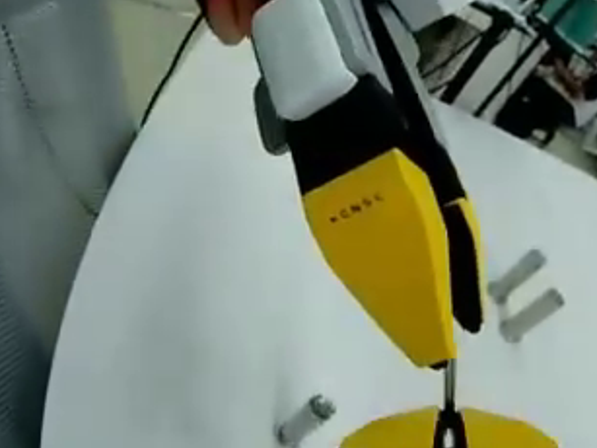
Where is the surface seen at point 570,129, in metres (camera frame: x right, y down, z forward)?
(1.621, -0.602, 2.078)

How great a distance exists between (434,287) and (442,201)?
4.7 cm

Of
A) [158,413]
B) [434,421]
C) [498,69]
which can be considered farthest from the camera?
[498,69]

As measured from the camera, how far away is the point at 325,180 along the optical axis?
0.322 feet

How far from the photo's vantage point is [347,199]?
96 millimetres

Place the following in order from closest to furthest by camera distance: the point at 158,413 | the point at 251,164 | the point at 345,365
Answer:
the point at 158,413
the point at 345,365
the point at 251,164

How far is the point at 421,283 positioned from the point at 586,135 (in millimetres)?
2608

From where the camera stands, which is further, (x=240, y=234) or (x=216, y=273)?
(x=240, y=234)

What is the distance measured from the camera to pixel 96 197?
30.5 cm

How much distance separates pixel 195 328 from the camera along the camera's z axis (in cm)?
25.5

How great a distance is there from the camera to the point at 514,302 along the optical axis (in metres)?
0.37

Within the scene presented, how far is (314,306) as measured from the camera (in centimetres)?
29.5

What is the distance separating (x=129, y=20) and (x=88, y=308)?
2.24 metres

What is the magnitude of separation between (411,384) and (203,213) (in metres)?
0.20

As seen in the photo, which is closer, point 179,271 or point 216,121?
point 179,271

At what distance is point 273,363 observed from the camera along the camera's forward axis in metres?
0.26

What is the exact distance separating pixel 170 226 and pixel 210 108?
15.6 cm

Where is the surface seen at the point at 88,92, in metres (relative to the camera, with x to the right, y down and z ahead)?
(-0.169, -0.096, 0.280)

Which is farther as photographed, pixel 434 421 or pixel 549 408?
pixel 549 408

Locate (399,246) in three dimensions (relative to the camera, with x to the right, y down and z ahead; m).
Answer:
(0.024, 0.005, 0.095)

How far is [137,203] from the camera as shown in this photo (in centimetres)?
30.1

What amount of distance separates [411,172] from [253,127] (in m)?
0.33

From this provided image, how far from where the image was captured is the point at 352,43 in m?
0.09
